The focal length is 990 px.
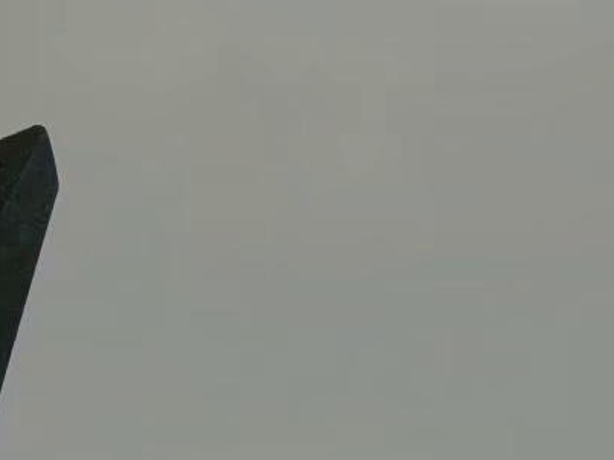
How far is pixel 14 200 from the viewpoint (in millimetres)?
113

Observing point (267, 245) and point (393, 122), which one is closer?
point (267, 245)

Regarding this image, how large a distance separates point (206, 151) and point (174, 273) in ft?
0.195

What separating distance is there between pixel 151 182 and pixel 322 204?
58mm

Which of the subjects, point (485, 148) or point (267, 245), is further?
point (485, 148)

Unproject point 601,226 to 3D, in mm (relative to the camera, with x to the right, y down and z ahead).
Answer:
(95, -1, 313)

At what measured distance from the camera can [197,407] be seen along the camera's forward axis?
26.2cm

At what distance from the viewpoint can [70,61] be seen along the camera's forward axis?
0.384 meters

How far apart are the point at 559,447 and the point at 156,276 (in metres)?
0.126

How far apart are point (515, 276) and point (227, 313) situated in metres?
0.087

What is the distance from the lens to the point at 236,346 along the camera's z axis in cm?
27.7

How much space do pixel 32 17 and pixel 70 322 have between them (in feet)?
0.569

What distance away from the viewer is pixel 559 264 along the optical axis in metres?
0.301

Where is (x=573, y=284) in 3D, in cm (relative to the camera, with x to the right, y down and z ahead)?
(8.1, 1.6, 29.5)

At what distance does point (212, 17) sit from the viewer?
407mm

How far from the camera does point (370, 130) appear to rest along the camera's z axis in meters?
0.351

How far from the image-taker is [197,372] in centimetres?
27.1

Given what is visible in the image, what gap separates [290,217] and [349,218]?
0.063 ft

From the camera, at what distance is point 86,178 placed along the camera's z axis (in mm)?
331

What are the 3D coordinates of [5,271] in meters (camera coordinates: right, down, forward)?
(-0.033, 0.005, 0.111)
